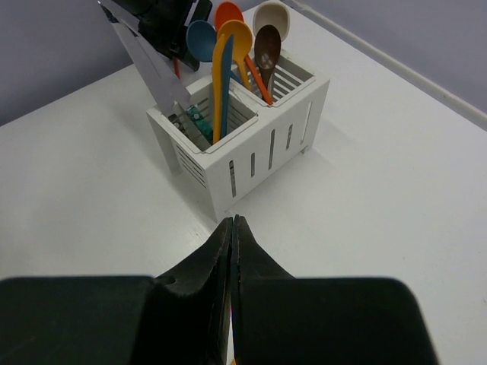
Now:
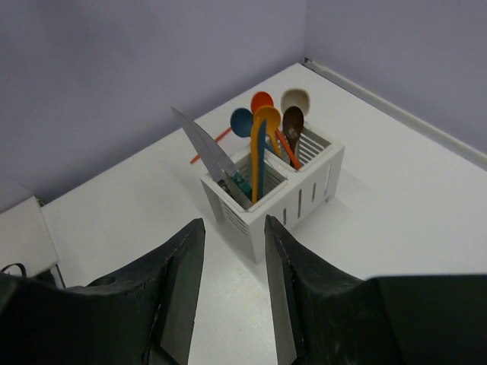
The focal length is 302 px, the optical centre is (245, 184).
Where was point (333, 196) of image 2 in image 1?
[311, 148]
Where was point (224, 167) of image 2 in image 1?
[178, 99]
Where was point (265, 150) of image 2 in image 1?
[231, 79]
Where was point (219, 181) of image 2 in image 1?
[170, 116]
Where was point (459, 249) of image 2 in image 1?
[449, 209]
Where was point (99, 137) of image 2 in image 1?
[25, 66]
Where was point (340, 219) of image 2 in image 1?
[318, 173]
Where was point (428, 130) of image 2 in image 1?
[418, 80]
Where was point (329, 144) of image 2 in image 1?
[310, 76]
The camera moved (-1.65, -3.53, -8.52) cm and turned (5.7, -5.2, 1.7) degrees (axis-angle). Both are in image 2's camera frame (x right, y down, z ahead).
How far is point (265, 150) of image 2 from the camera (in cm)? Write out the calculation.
In image 1: (231, 79)
Lens distortion: small
Without the rotation = (231, 79) rotated by (-5.7, 5.2, -1.7) degrees = (256, 112)
Parallax in y = 112 − 150 = -38 px
Pixels from centre = 112 − 184 = -72 px
Depth = (focal length × move down − pixels from centre × move ahead) / parallax = (302 × (-3.53) − (-72) × (-8.52)) / (-38) = (-1066.06 − 613.44) / (-38) = -1679.5 / (-38) = 44.2 cm
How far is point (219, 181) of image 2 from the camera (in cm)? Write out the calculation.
In image 1: (170, 116)
Lens distortion: small
Without the rotation = (170, 116) rotated by (-5.7, 5.2, -1.7) degrees = (198, 150)
Parallax in y = 150 − 181 = -31 px
Pixels from centre = 150 − 184 = -34 px
Depth = (focal length × move down − pixels from centre × move ahead) / parallax = (302 × (-3.53) − (-34) × (-8.52)) / (-31) = (-1066.06 − 289.68) / (-31) = -1355.74 / (-31) = 43.7 cm
